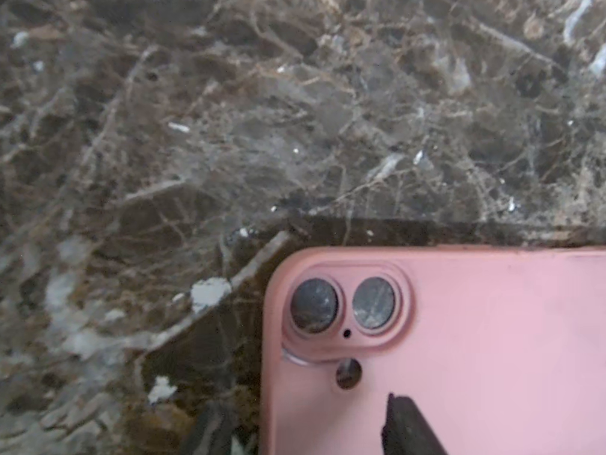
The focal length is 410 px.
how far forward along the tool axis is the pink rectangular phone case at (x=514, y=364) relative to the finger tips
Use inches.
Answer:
1.1 in
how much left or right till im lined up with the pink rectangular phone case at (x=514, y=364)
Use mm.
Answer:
66 mm right
